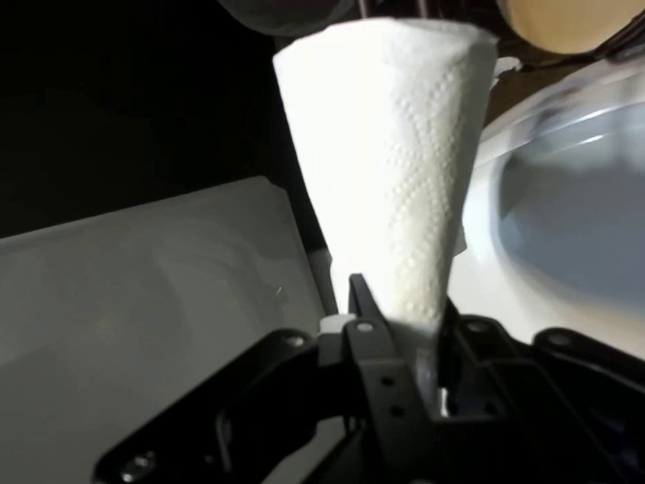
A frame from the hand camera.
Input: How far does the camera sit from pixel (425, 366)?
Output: 5.6 inches
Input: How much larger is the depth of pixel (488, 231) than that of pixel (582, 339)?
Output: 8.8 inches
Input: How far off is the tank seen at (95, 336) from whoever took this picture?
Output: 13.0 inches
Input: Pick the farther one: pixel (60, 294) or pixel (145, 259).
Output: pixel (145, 259)
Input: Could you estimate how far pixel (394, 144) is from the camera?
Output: 5.5 inches
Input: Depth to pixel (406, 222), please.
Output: 5.6 inches
